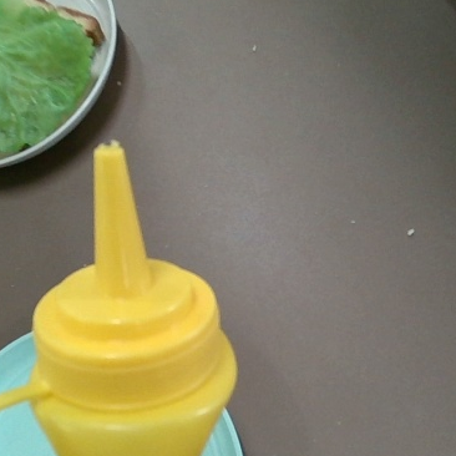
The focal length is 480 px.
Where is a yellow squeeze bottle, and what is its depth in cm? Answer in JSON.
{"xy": [137, 361], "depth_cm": 8.7}
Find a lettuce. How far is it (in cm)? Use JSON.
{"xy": [20, 57], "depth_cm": 34.7}
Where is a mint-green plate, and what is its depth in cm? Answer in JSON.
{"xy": [4, 449], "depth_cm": 31.3}
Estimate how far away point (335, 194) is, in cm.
31.9
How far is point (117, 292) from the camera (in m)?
0.092
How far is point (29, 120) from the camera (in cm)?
35.1
